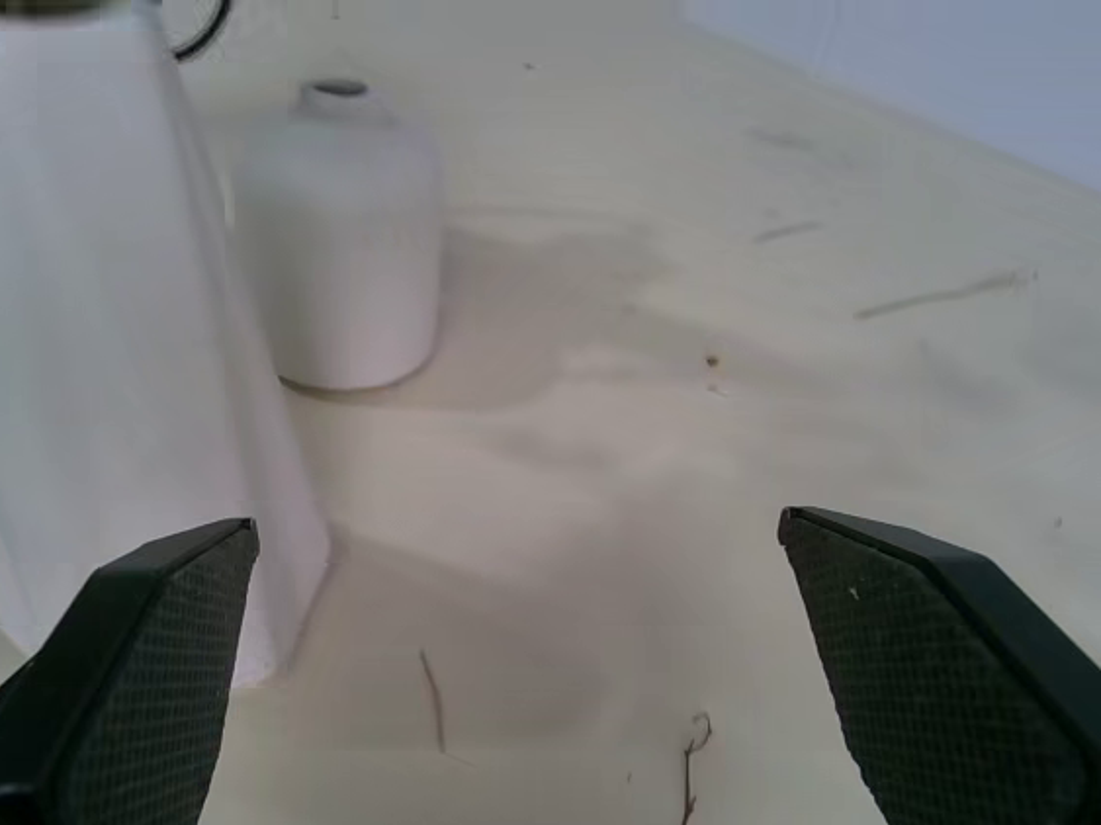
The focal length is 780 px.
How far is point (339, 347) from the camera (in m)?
0.26
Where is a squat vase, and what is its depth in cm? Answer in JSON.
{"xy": [343, 233], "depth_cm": 23.9}
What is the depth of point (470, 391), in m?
0.29
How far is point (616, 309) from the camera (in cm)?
34.8
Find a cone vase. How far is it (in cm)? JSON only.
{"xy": [102, 335], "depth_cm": 12.4}
